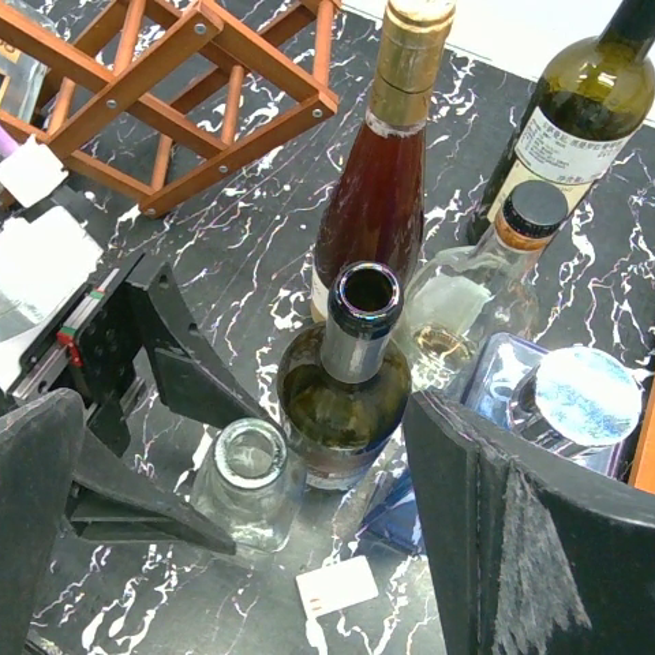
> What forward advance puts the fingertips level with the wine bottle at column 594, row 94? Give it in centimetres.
Around 27.5cm.
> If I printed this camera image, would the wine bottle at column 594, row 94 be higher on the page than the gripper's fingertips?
Yes.
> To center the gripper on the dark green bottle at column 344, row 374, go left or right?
Right.
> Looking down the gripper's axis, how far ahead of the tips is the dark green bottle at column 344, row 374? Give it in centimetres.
Around 8.0cm.
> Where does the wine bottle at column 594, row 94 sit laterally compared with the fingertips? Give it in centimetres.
Right 21.7cm.
